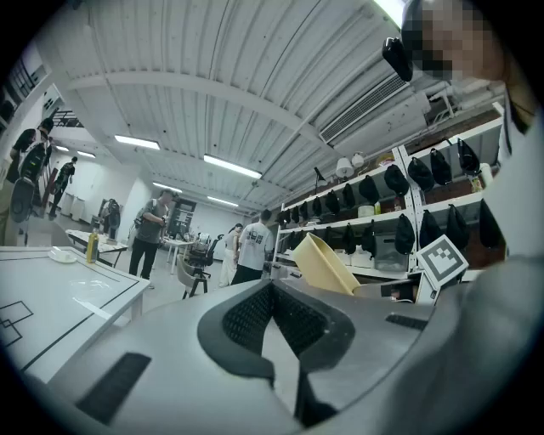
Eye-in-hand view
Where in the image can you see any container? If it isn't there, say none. (x=327, y=264)
